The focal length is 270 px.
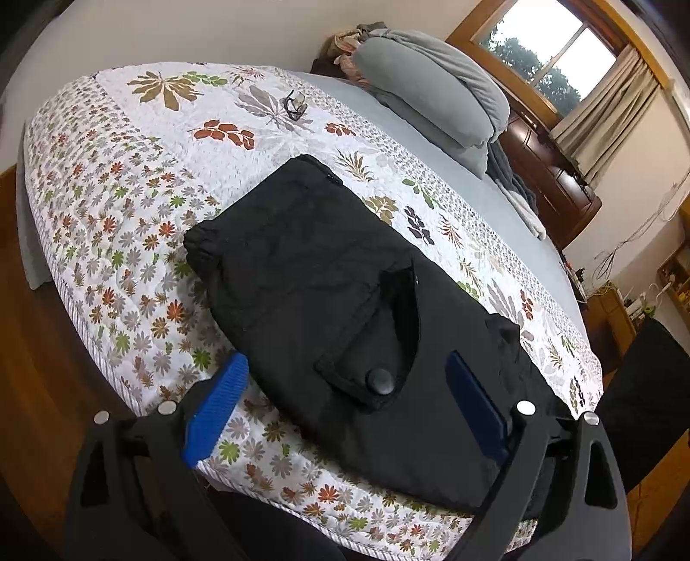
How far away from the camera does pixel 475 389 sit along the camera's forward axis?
85 mm

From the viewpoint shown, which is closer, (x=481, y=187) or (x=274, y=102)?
(x=274, y=102)

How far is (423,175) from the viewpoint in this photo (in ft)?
2.115

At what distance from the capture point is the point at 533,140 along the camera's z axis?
4.554 feet

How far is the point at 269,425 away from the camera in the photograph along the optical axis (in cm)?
14.6

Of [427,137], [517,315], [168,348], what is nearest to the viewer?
[168,348]

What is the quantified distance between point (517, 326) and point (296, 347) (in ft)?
0.965

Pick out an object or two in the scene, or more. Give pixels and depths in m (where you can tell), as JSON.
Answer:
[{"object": "window", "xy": [548, 52]}, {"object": "round black button", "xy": [380, 382], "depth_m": 0.147}, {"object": "floral quilt", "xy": [130, 207], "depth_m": 0.157}, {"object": "bed", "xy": [409, 140], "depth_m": 0.825}, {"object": "dark wooden headboard", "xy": [548, 186], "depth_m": 1.482}]

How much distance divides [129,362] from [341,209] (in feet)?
0.657

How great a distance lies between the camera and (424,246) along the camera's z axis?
1.304 feet

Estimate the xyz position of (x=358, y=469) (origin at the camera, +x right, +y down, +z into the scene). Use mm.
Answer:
(7, 110, 130)

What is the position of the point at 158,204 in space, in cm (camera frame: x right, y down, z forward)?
(-15.5, -6.5, 17.0)

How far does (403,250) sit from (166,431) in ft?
0.718

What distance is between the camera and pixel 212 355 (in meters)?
0.154

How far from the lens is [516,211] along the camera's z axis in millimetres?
1215

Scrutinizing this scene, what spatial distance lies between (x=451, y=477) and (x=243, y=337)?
173mm

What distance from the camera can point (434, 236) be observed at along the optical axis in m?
0.450

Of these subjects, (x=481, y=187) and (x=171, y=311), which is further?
(x=481, y=187)
